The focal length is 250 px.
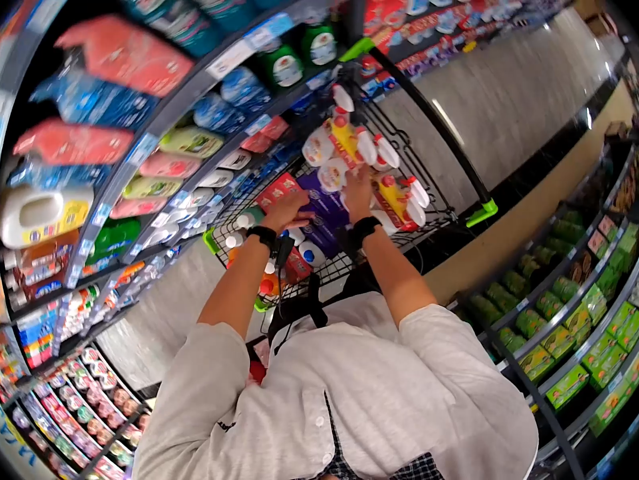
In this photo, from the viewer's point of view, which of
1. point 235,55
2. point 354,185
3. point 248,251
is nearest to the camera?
point 235,55

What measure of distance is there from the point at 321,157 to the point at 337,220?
25.2 cm

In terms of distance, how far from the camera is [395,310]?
0.42 meters

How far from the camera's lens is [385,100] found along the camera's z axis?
137.4 cm

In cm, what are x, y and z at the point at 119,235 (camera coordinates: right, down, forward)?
(-71.2, -1.5, 66.6)

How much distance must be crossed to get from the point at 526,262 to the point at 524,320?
1.541 ft

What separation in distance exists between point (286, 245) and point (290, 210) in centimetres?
7.6

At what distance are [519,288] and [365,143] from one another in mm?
1416

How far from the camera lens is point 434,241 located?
5.117ft

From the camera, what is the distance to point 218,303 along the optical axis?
0.36m

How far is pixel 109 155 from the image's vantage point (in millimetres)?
320

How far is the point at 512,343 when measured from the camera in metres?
0.87

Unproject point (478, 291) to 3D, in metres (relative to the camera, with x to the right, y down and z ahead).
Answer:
(1.105, 0.356, 1.425)

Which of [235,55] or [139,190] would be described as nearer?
[235,55]

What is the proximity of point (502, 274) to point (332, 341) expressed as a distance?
5.500 feet

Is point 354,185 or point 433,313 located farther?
point 354,185

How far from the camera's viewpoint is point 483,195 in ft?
1.56

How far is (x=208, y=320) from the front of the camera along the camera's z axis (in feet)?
1.12

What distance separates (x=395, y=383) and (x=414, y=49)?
122.5 cm

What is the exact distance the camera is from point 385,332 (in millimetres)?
499

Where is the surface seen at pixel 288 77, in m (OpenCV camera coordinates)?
(-0.076, -0.415, 0.528)

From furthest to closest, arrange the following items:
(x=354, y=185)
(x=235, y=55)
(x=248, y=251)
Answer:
(x=354, y=185) → (x=248, y=251) → (x=235, y=55)

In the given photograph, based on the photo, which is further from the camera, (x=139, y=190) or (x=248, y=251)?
(x=139, y=190)
